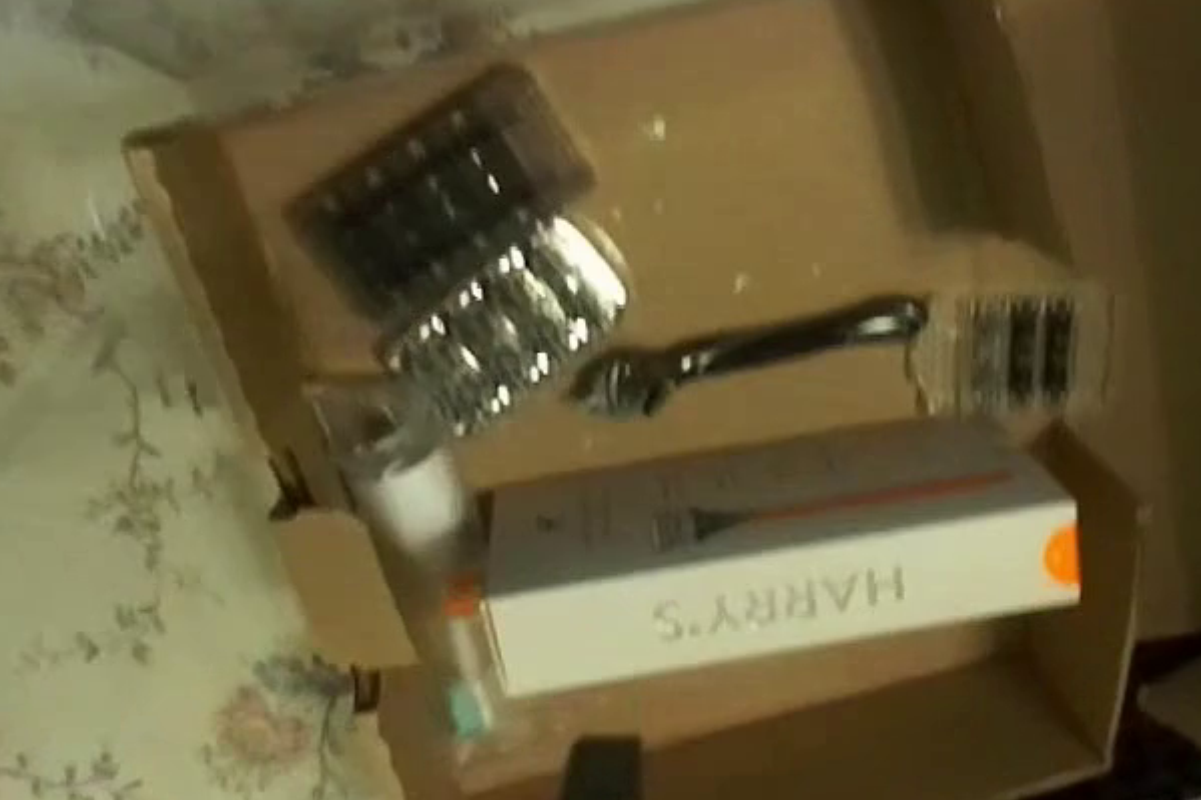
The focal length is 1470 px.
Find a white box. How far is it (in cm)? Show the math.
Position in the image: (837, 536)
Endpoints: (487, 595), (1070, 497)
Size in pixels = sqrt((1070 - 487)**2 + (595 - 497)**2) = 591 px
Physical size ~ 18.6 cm
Depth = focal length * physical size / size in pixels = 1470 * 18.6 / 591 = 46.3 cm
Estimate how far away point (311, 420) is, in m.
0.504
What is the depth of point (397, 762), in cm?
48.6
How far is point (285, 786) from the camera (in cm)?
58.1
